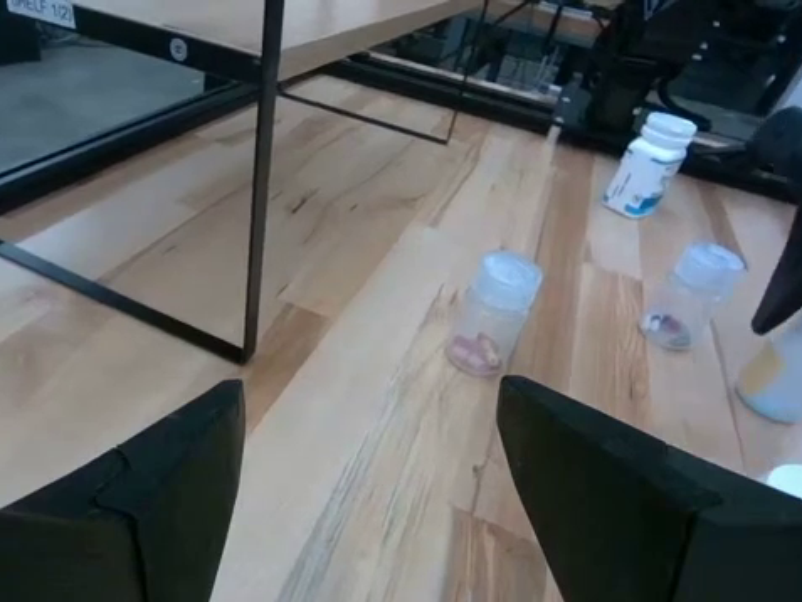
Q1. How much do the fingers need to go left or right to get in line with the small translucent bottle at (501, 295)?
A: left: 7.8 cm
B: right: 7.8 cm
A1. B

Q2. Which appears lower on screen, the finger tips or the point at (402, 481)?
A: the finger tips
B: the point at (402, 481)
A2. B

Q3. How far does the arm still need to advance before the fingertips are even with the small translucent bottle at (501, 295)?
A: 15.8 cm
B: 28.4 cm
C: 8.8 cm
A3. A

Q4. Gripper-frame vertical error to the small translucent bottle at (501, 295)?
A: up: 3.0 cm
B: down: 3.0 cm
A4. B

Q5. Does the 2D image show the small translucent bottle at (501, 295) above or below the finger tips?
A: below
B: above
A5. B

